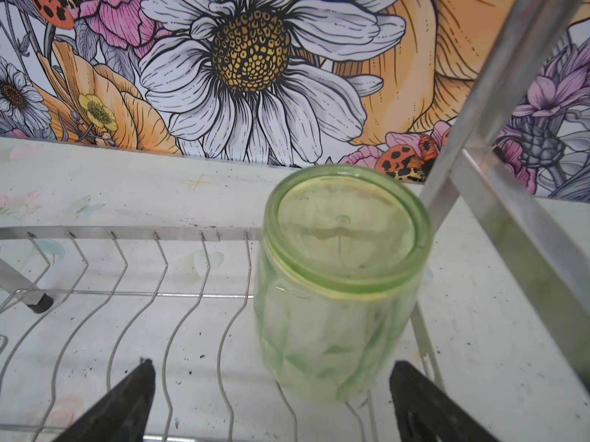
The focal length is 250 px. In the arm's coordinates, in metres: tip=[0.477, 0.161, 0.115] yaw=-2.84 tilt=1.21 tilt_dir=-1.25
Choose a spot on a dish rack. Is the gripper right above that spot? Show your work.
Dish rack: at (1, 411)
Where the gripper would land: (277, 422)
Error right in the image ≈ -0.204 m
Error up in the image ≈ 0.008 m
Image right, in the arm's axes = (cos(yaw), sin(yaw)) = (cos(-2.84), sin(-2.84)) = (-0.955, -0.297)
Image up, in the arm's axes = (-sin(yaw), cos(yaw)) = (0.297, -0.955)
Move = error right × image right + error up × image up = -0.204 × (-0.955, -0.297) + 0.008 × (0.297, -0.955) = (0.197, 0.053) m
Goal = tip + move = (0.477, 0.161) + (0.197, 0.053) = (0.674, 0.214) m
Distance to move = √(0.197² + 0.053²) = 0.204 m
Lined up (within 0.02 m)? 0.204 ≥ 0.02, so no
